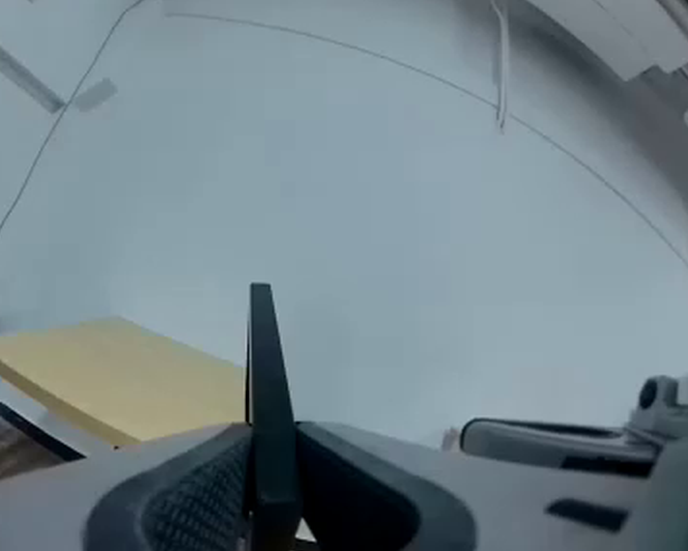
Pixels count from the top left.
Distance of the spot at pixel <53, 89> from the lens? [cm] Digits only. 62.0
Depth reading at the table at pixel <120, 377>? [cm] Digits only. 47.9
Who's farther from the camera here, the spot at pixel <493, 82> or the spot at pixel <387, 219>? spot at pixel <493, 82>
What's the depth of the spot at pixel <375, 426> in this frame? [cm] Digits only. 104.4
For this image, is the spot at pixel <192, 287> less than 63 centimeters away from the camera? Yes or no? no
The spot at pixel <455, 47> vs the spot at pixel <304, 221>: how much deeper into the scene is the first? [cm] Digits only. 20.6
